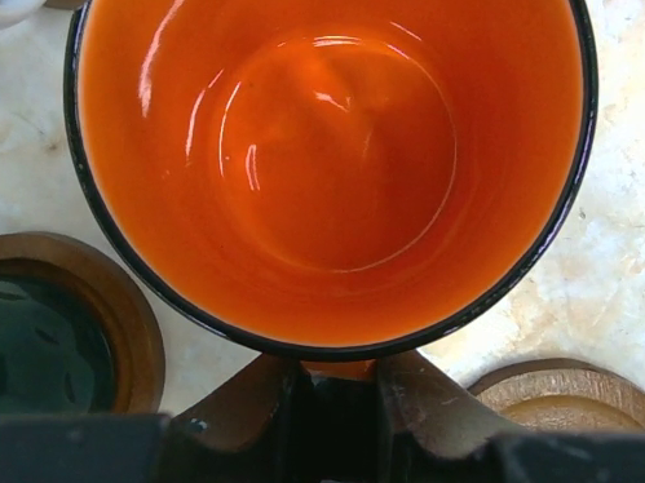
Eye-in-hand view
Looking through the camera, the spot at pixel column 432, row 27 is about 123 millimeters away.
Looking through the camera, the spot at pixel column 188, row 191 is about 123 millimeters away.
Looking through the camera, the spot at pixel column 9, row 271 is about 230 millimeters away.
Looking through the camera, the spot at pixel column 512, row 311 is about 216 millimeters away.
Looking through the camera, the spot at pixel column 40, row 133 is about 232 millimeters away.
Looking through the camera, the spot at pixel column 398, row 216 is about 141 millimeters away.
